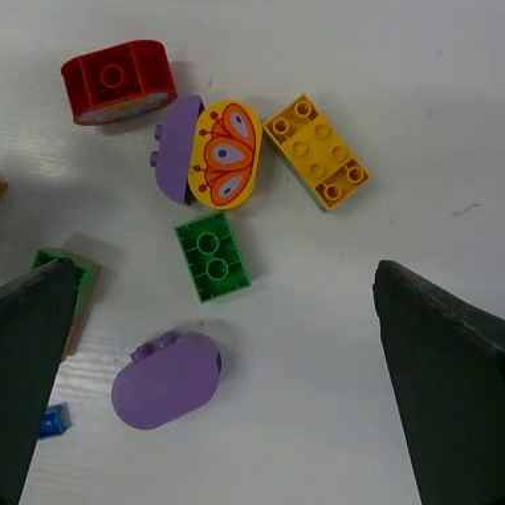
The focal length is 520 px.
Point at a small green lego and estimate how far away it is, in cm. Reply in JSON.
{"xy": [208, 243], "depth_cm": 31.0}
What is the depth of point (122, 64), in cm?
29.8
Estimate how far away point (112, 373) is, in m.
0.324
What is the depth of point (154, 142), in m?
0.331
